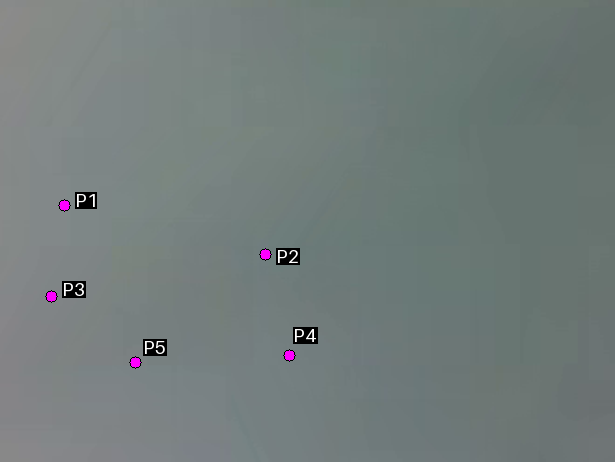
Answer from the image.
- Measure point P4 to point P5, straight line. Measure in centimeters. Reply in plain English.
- Straight line: 3.1cm.
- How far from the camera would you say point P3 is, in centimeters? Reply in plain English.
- Around 23.3cm.
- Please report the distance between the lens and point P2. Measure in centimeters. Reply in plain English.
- Depth: 23.2cm.
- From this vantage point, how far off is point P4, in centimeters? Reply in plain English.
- It's 22.6cm away.
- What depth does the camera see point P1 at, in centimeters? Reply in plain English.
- 23.8cm or so.
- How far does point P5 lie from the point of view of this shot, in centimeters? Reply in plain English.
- That's 22.8cm.
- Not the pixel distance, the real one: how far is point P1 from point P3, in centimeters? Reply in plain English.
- Estimated: 1.9cm.
